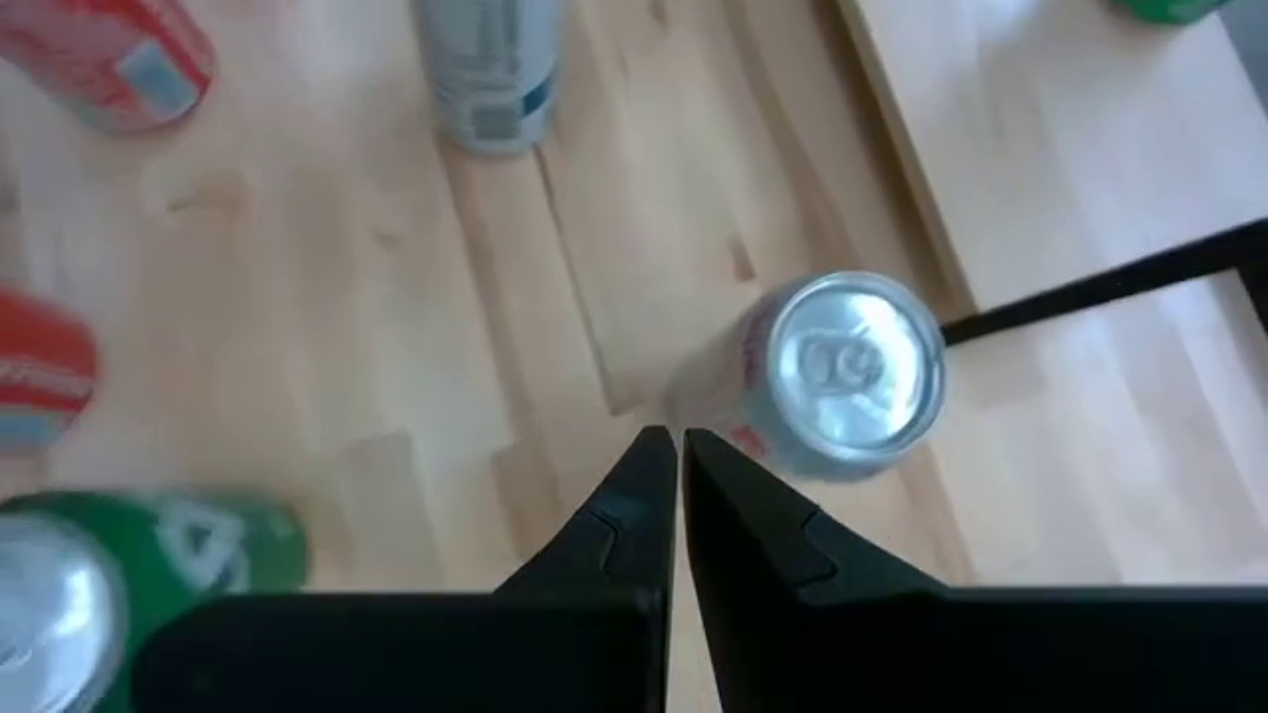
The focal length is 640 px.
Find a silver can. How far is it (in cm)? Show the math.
Position in the image: (817, 385)
Opposite edges: (747, 312), (897, 462)
Apparent span = √((897 - 747)² + (462 - 312)²) = 212 px
True span ≈ 6.0 cm
Depth = focal length × true span / apparent span = 640 × 6.0 / 212 = 18.1 cm
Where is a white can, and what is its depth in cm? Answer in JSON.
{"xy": [490, 38], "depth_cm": 22.3}
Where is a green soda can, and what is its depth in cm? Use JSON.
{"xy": [115, 557], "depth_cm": 15.3}
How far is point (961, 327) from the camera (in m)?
0.288
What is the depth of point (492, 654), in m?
0.034
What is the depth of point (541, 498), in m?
0.282
